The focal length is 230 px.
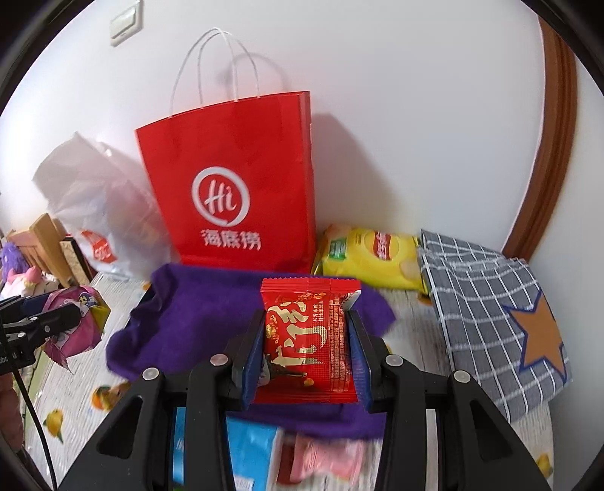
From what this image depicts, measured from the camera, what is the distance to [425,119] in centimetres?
28.4

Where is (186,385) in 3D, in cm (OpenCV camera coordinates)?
(-4.3, 4.6, 6.5)

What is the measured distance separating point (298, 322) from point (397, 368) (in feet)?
0.16

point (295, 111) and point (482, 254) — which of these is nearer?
point (295, 111)

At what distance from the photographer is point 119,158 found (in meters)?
0.35

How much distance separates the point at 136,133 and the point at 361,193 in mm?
366

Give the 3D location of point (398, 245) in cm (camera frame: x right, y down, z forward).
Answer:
(15.2, -1.9, 36.6)

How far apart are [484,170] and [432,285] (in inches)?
9.94

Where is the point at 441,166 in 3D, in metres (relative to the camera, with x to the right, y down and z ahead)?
(0.231, -0.155, 0.329)

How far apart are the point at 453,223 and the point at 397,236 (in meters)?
0.14

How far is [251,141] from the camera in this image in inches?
8.68

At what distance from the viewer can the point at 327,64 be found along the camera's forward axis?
9.85 inches

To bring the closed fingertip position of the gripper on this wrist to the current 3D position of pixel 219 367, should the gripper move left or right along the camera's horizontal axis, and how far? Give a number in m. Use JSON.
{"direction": "left", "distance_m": 0.032}

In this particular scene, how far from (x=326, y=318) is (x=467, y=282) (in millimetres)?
343

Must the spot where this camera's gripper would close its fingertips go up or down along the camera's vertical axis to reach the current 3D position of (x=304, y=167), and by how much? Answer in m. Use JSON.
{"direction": "up", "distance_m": 0.132}

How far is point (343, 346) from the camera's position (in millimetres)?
99

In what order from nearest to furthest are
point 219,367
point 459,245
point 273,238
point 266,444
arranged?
point 219,367 → point 266,444 → point 273,238 → point 459,245

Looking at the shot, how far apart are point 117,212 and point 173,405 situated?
0.36 metres

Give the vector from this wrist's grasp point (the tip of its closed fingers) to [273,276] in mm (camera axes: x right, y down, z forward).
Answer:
(-50, -8, 207)

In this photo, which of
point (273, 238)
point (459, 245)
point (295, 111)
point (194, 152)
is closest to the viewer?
point (295, 111)

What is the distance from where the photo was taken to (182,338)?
0.942 feet

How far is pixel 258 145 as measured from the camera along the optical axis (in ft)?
0.73

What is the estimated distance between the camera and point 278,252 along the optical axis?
0.32 meters

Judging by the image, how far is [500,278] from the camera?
0.32m

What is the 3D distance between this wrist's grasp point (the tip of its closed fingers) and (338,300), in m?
0.03

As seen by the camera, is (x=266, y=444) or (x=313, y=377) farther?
(x=266, y=444)
